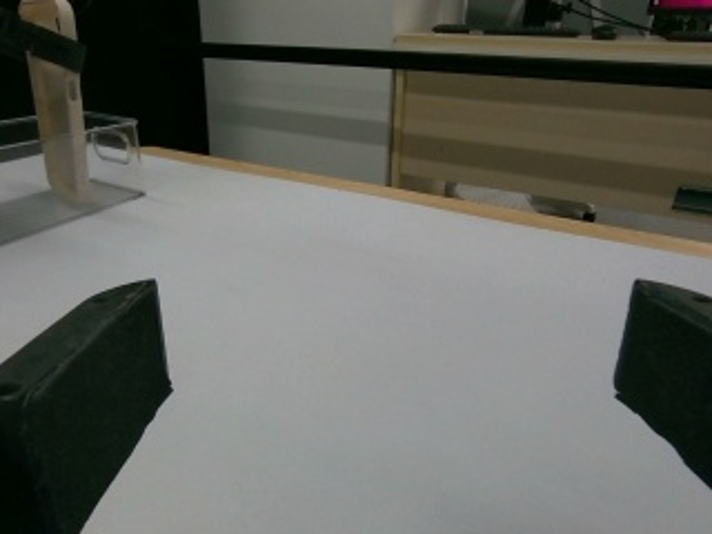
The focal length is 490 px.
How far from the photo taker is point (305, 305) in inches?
12.02

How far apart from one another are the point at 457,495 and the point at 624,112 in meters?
1.357

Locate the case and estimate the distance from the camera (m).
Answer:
(63, 105), 0.428 m

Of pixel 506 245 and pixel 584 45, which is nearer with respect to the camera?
pixel 506 245

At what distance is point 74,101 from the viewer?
1.399 ft

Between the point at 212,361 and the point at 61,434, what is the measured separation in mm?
197

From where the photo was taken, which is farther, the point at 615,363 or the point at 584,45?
the point at 584,45

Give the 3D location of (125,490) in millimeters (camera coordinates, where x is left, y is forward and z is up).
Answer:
(89, 184, -86)

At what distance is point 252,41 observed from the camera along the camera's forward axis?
1564mm

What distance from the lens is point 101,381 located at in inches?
2.83

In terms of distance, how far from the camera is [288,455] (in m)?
0.201

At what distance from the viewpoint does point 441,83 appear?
144.8 cm

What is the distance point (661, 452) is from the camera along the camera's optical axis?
20.6cm

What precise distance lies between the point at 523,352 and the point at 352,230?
0.637ft

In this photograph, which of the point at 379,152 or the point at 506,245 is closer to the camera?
the point at 506,245

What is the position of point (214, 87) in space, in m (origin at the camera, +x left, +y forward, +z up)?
(0.525, 1.777, 0.665)

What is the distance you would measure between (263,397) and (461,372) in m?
0.101

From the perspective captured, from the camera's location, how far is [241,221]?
0.430 metres
